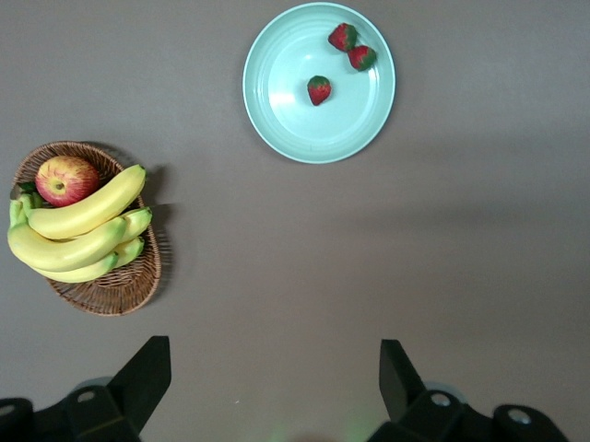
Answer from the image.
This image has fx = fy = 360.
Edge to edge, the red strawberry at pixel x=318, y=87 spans 0.029 m.
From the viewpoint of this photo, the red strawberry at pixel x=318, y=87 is 0.457 m away.
